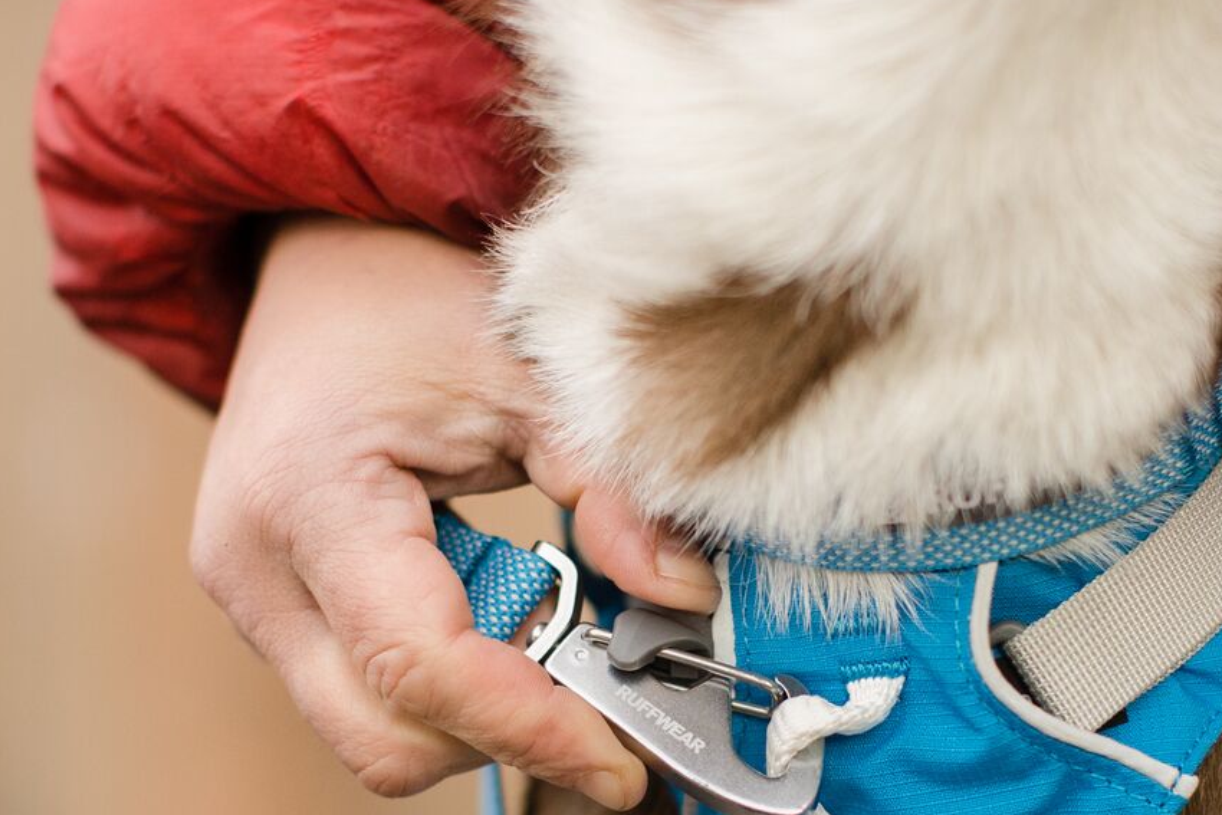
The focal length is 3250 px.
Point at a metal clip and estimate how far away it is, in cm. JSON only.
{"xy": [677, 710], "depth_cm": 54.2}
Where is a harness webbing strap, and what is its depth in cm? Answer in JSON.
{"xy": [1179, 578], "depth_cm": 54.9}
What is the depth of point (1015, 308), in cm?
53.3
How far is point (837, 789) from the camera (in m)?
0.550
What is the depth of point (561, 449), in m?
0.556
